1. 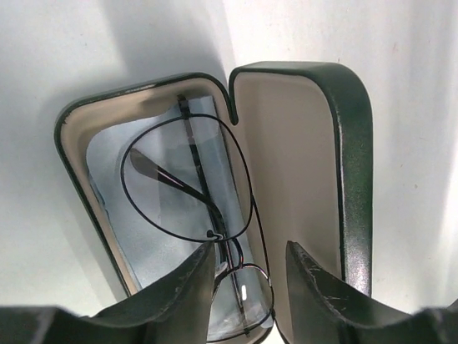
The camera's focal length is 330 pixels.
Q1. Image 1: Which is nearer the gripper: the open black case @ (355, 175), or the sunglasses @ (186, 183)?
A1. the sunglasses

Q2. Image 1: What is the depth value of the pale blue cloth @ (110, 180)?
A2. 5.3 inches

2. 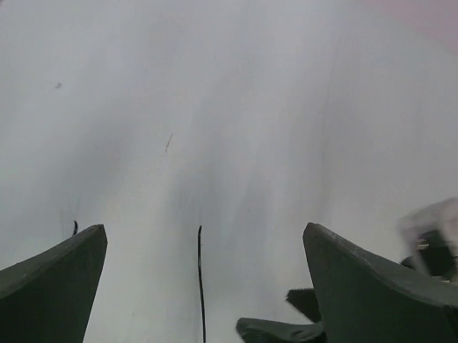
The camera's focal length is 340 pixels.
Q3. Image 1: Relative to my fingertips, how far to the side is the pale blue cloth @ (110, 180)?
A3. left 2.3 inches

